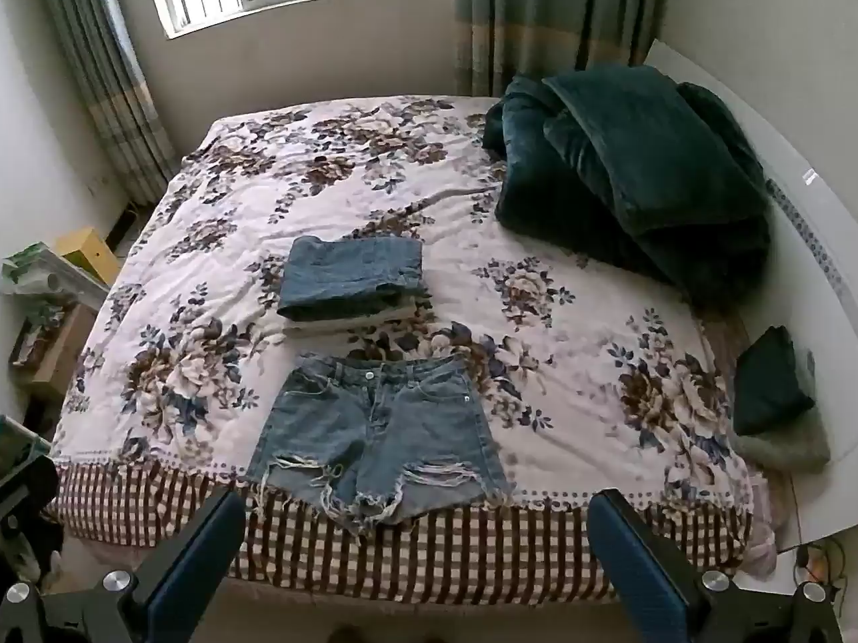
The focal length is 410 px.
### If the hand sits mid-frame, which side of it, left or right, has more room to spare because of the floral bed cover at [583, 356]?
left

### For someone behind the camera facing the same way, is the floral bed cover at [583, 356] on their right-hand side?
yes

